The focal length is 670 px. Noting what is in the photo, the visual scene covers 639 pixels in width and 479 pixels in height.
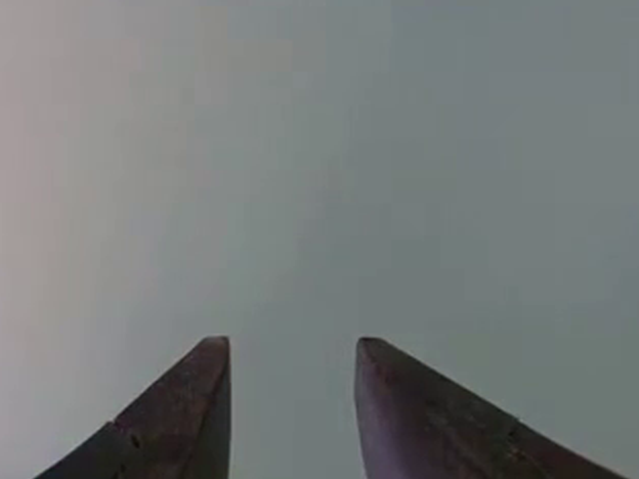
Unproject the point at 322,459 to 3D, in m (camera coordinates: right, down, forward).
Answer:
(0.000, 0.079, 0.238)

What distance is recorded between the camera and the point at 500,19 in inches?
8.61

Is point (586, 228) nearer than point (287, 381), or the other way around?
point (586, 228)

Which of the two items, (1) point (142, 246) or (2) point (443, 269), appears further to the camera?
(1) point (142, 246)

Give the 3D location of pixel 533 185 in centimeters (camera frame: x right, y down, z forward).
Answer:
(6.5, -1.7, 21.6)

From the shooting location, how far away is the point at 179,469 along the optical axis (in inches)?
2.44

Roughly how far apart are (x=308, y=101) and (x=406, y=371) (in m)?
0.162

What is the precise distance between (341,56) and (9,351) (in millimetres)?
191

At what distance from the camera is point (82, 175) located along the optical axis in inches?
10.55

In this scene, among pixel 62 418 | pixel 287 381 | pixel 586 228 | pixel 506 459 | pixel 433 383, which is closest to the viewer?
pixel 506 459

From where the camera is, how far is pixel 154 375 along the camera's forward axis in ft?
0.846

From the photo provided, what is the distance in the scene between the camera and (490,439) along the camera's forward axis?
7.3 centimetres

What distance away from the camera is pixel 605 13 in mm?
210

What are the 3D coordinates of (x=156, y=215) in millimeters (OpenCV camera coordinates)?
(-65, -9, 257)

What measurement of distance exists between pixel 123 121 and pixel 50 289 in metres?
0.079

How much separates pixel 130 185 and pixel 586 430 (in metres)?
0.183

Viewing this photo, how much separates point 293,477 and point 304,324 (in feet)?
0.186

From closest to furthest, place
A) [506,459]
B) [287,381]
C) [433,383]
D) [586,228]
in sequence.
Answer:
1. [506,459]
2. [433,383]
3. [586,228]
4. [287,381]

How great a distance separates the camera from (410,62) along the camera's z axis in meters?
0.227

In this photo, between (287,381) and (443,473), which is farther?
(287,381)

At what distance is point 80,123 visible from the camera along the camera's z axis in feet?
0.878

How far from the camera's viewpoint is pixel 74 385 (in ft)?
0.885

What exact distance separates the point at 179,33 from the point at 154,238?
0.080 metres
